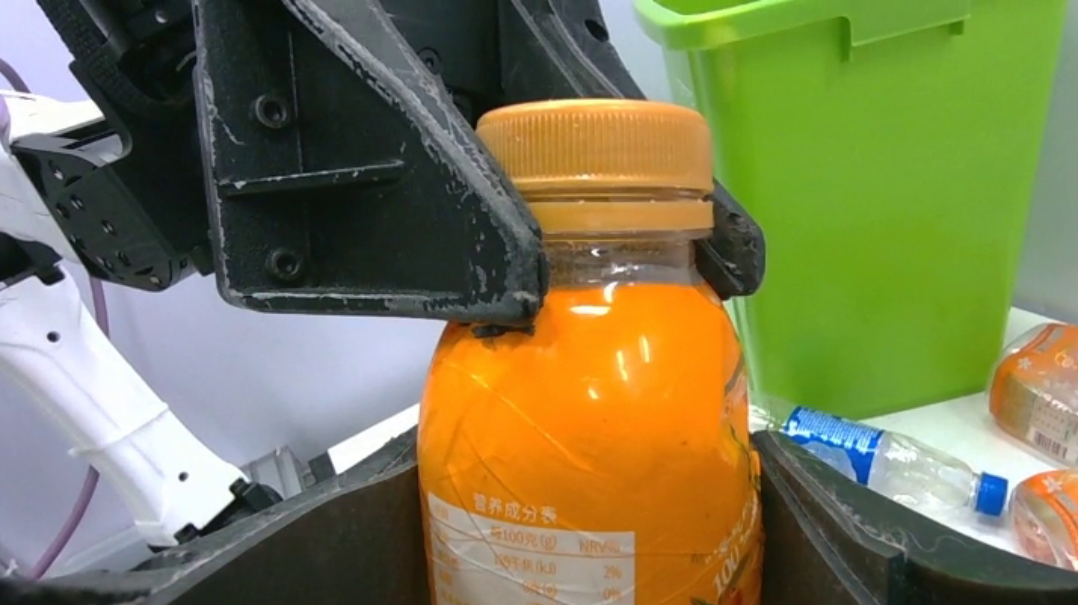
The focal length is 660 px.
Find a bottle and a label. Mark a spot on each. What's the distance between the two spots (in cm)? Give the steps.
Bottle: at (586, 456), depth ≈ 8.8 cm
Label: at (835, 438), depth ≈ 53.1 cm
Difference across the image ≈ 19.2 cm
Depth difference = 53.1 - 8.8 = 44.3 cm
Total distance = √(difference across the image² + depth difference²) = √(19.2² + 44.3²) = 48.3 cm
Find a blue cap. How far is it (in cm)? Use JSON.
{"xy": [991, 494], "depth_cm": 48.0}
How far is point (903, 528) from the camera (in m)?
0.08
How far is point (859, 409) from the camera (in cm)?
61.8
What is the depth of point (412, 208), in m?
0.10
